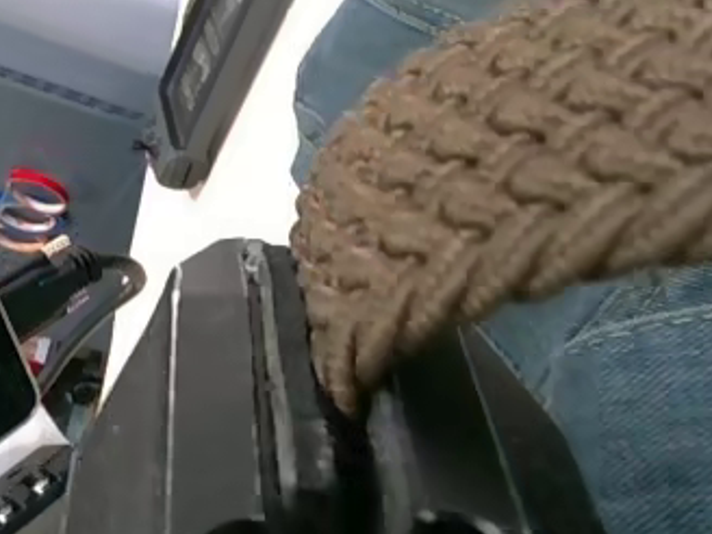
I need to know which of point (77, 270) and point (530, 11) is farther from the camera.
point (77, 270)

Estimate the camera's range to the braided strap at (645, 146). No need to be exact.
approx. 61 millimeters

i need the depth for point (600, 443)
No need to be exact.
approx. 171 millimeters

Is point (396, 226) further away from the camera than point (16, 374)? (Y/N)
N

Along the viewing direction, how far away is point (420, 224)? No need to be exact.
approx. 64 millimeters

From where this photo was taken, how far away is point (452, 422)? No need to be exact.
approx. 64 millimeters

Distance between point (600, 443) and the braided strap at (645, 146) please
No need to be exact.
approx. 121 millimeters

